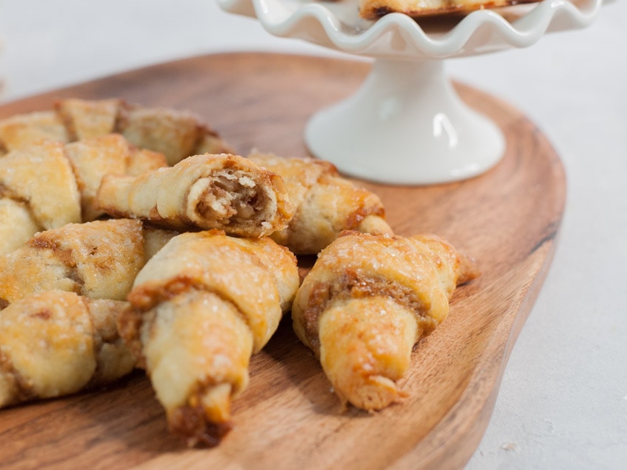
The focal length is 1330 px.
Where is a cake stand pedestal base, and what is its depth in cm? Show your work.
Position in the image: (405, 128)
Endpoints: (308, 122), (503, 135)
Span in pixels = √((503 − 308)² + (135 − 122)²) = 195 px
Real span ≈ 7.7 cm
Depth = focal length × real span / span in pixels = 1330 × 7.7 / 195 = 52.5 cm
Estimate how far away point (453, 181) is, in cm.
51.1
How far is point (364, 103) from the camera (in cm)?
53.4
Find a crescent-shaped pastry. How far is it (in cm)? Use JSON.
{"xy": [93, 124], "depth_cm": 49.7}
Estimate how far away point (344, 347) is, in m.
0.38
